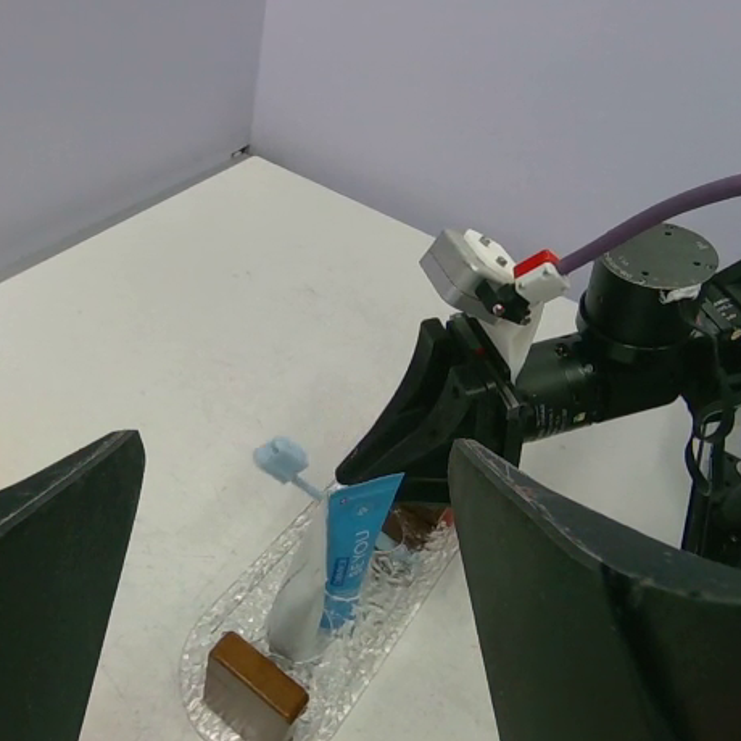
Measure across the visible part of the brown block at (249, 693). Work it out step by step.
Actual size ≈ 5.9 cm
Edges: (208, 658), (291, 729)
Size in the image = √((291 − 208)² + (729 − 658)²) = 109 px
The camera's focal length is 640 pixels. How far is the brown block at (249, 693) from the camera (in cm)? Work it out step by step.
Distance from the camera = focal length × actual size / size in the image = 640 × 5.9 / 109 = 34.6 cm
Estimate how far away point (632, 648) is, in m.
0.063
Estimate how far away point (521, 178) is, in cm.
81.4
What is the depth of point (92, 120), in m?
0.717
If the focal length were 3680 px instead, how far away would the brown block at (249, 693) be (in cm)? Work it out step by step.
Distance from the camera = focal length × actual size / size in the image = 3680 × 5.9 / 109 = 199.2 cm
